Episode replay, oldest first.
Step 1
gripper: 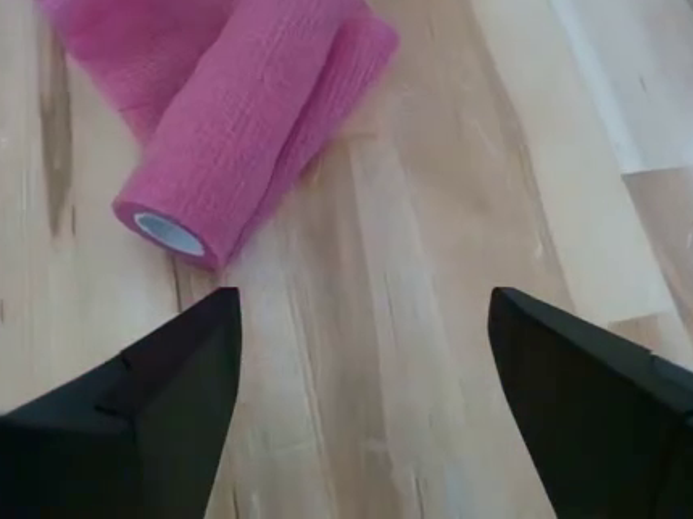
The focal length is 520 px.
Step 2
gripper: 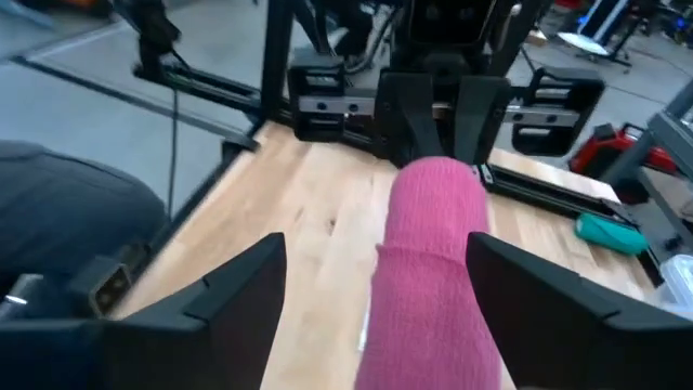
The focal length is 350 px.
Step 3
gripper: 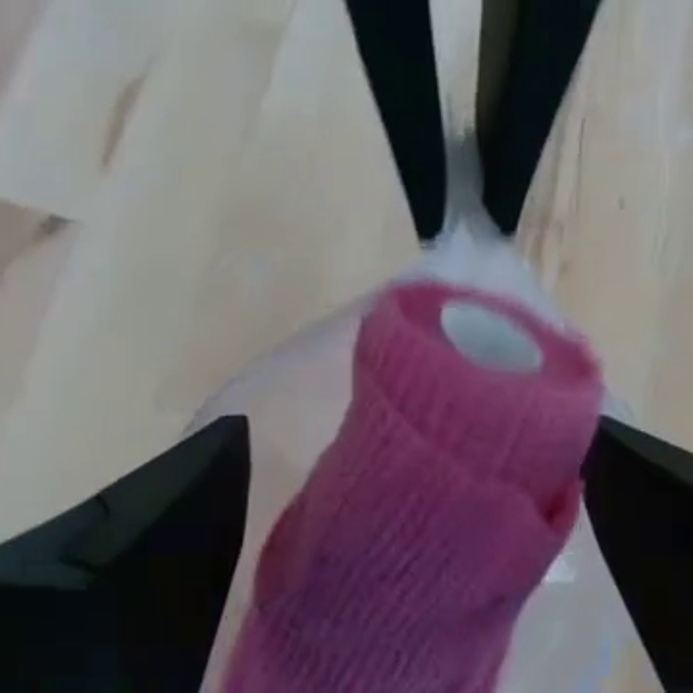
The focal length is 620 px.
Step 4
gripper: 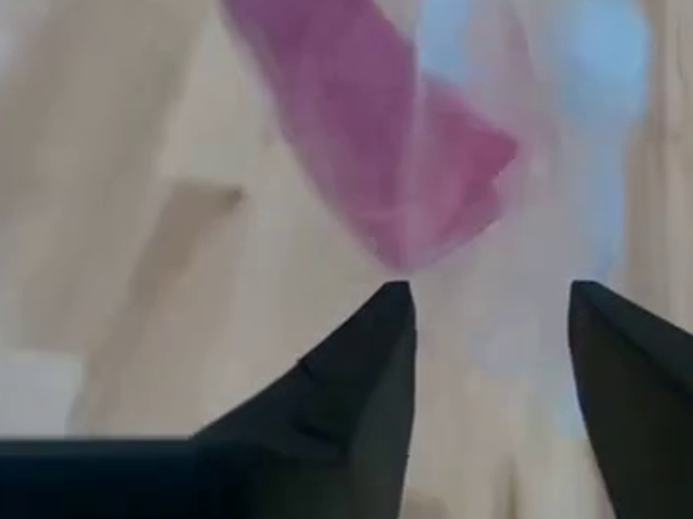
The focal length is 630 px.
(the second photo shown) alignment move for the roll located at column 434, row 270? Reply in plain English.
Slide 0.8in right and 0.5in down.
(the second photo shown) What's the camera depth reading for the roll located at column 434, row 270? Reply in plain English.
4.7in, roughly.
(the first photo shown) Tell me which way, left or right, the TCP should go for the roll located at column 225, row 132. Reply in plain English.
For the roll located at column 225, row 132, it's left.
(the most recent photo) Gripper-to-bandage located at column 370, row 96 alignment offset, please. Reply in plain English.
1.5in left and 0.2in up should do it.
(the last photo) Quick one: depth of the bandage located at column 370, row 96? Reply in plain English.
Maybe 10.8in.
